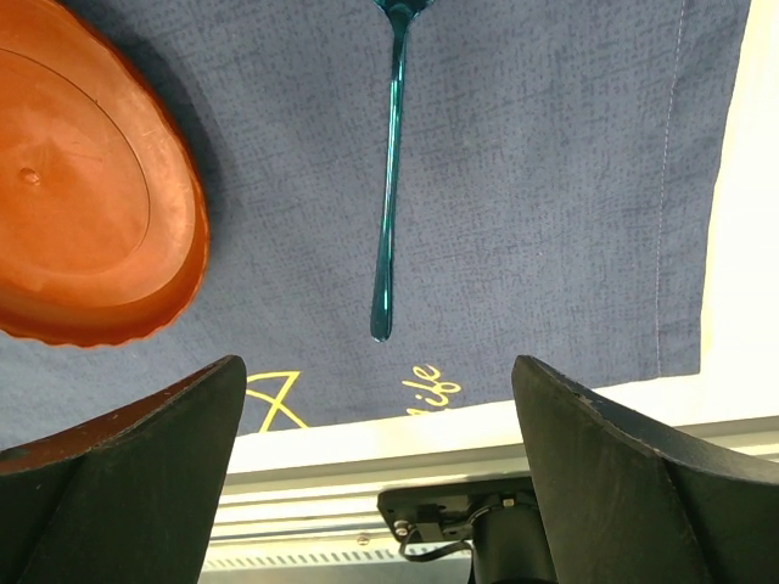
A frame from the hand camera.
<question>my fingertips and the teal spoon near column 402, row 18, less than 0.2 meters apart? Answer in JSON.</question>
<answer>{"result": true}</answer>
